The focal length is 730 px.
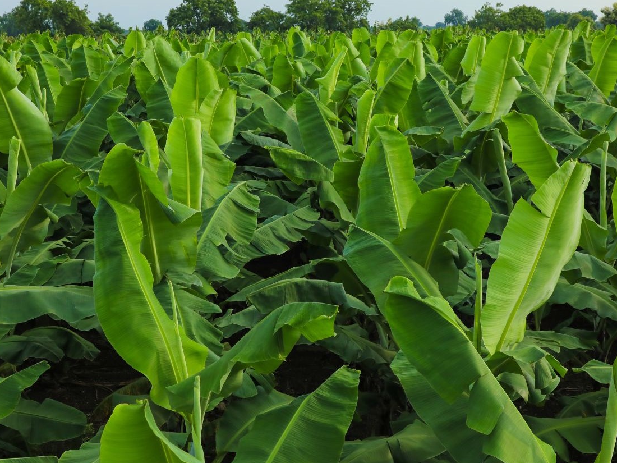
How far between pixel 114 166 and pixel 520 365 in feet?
5.51

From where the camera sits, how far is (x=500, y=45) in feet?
16.4

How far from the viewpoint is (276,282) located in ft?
11.5

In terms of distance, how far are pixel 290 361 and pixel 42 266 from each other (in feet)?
7.62

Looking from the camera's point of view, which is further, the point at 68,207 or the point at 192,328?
the point at 68,207

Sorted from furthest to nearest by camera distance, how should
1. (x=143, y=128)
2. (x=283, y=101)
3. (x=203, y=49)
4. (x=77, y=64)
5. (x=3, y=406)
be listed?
(x=203, y=49) → (x=77, y=64) → (x=283, y=101) → (x=143, y=128) → (x=3, y=406)

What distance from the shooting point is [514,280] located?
249cm

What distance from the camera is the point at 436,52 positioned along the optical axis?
919cm

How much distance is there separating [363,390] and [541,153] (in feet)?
6.29

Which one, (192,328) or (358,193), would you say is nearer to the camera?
(192,328)

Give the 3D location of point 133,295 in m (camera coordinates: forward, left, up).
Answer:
(2.48, 0.60, -0.22)

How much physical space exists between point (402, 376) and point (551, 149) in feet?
5.39

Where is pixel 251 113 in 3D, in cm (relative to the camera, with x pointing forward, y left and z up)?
(568, 45, 92)

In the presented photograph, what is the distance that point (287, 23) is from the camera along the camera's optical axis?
58562 mm

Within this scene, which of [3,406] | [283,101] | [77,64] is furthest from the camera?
[77,64]

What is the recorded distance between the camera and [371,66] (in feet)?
25.4

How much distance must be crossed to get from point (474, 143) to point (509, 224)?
224cm

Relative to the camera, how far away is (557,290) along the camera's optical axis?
3.52m

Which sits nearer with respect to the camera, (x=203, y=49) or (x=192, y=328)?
(x=192, y=328)

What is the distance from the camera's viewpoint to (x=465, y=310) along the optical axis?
3.67 metres

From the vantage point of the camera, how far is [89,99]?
5.73 m

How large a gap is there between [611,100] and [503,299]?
4.39 meters

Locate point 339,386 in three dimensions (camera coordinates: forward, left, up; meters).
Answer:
(2.49, -0.11, -0.53)
